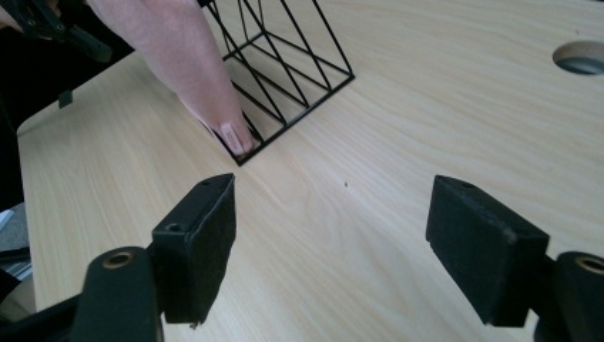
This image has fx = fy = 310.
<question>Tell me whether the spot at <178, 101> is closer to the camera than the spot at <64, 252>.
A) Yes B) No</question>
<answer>B) No</answer>
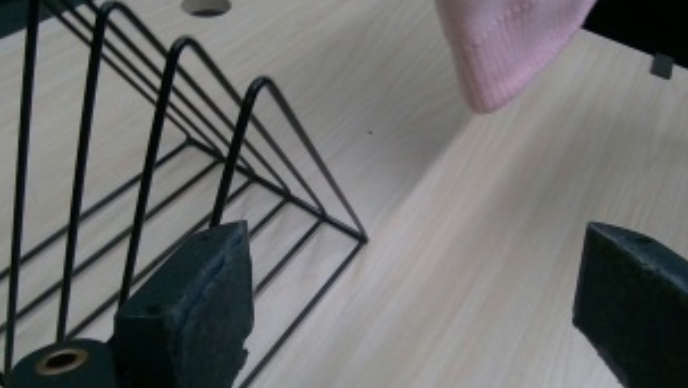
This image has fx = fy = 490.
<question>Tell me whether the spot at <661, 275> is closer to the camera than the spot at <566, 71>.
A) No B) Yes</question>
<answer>B) Yes</answer>
